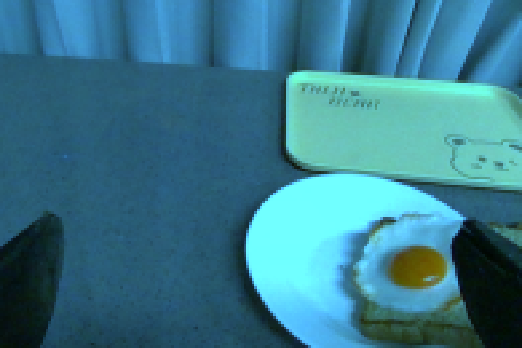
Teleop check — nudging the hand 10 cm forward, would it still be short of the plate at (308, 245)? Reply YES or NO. YES
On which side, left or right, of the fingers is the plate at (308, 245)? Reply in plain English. Right.
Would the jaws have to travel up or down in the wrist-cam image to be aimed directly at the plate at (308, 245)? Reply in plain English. Should be down.
